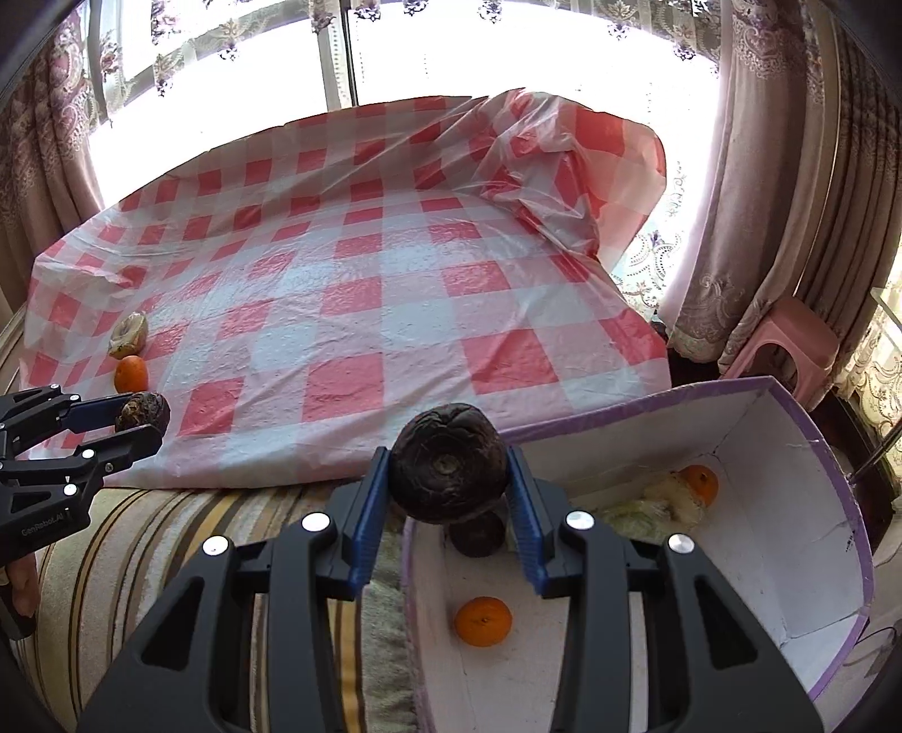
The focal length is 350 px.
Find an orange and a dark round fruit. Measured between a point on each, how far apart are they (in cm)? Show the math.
Orange: at (483, 622), depth ≈ 18.2 cm
Dark round fruit: at (449, 456), depth ≈ 10.8 cm
Gap in the image plane ≈ 13.7 cm
Depth gap = 18.2 − 10.8 = 7.4 cm
Distance = √(gap in the image plane² + depth gap²) = √(13.7² + 7.4²) = 15.6 cm
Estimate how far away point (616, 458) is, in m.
0.244
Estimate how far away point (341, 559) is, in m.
0.070
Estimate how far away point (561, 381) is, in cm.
22.1
